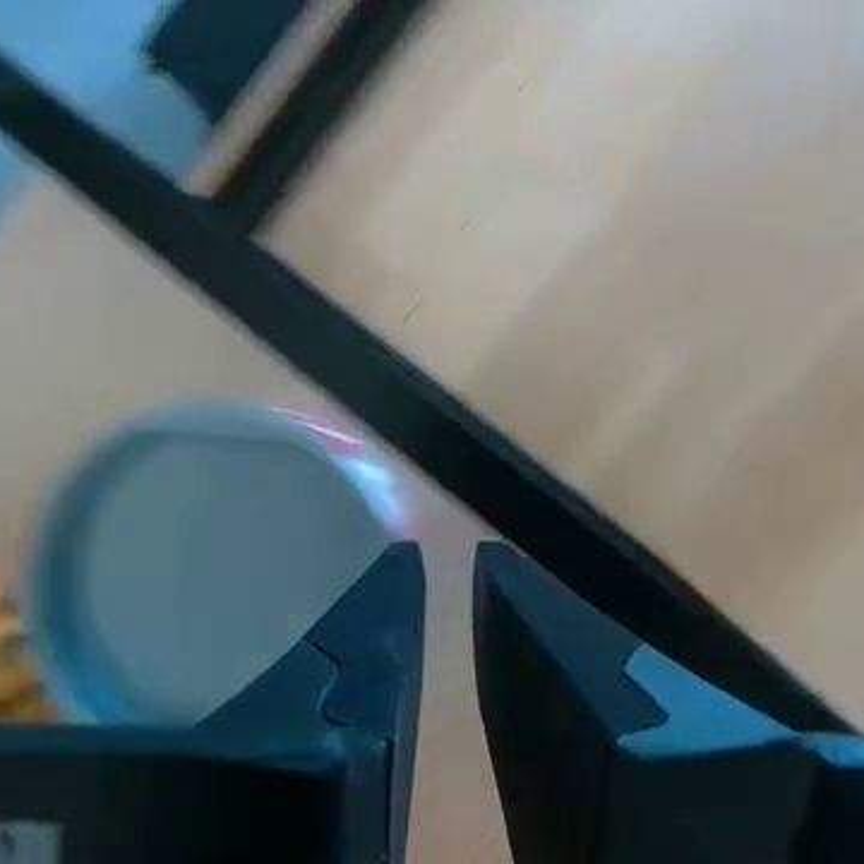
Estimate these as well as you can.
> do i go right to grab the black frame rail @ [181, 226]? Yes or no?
No
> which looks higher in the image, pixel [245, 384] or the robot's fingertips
Pixel [245, 384]
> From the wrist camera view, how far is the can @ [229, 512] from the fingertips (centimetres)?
~4.9 centimeters
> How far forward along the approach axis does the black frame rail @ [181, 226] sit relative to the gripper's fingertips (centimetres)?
~3.5 centimeters
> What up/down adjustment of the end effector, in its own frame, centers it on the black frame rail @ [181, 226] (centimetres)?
4.5 centimeters up
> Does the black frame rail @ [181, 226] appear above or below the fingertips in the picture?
Above
